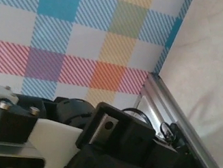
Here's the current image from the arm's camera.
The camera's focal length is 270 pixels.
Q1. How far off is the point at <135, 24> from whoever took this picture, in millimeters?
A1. 706 mm

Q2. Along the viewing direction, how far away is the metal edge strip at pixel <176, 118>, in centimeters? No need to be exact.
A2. 61 cm

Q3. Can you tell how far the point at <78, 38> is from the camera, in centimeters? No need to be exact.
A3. 70 cm

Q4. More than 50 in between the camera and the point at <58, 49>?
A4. no

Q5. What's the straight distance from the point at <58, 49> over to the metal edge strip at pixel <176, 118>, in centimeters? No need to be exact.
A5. 34 cm

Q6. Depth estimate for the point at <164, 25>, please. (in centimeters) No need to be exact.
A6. 72 cm

